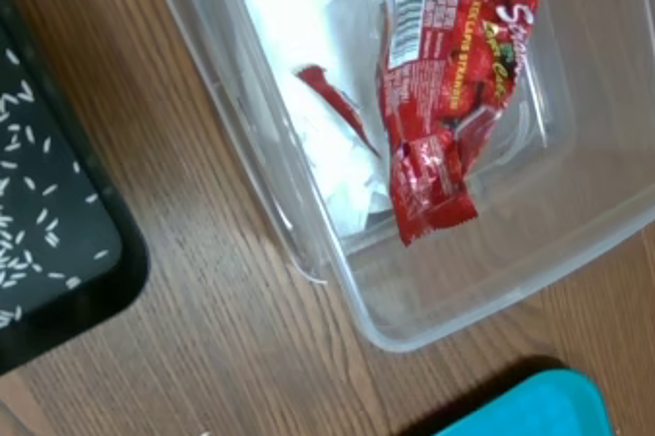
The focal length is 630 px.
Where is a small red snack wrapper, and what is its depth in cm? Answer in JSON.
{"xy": [460, 20], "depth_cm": 26.7}
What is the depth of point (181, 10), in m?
0.289
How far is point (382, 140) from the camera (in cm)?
30.3
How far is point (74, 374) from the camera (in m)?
0.309
